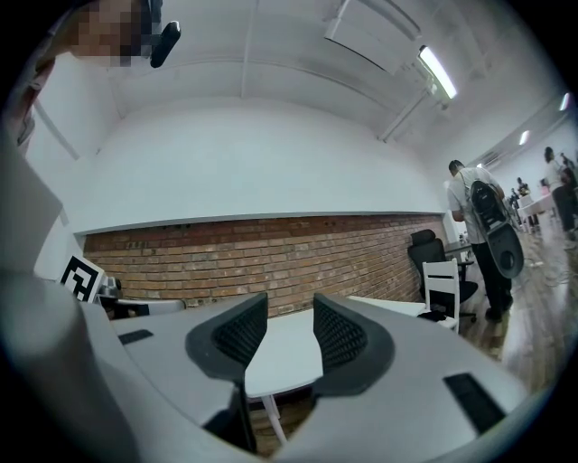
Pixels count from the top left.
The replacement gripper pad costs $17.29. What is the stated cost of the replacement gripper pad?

The replacement gripper pad costs $17.29.

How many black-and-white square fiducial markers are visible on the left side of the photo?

One marker.

Estimate the distance between the camera and the table at (282, 352).

around 40.4 cm

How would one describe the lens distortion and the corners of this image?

The image shows strong wide-angle distortion, and its corners are darkened.

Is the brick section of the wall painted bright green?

No, it is not.

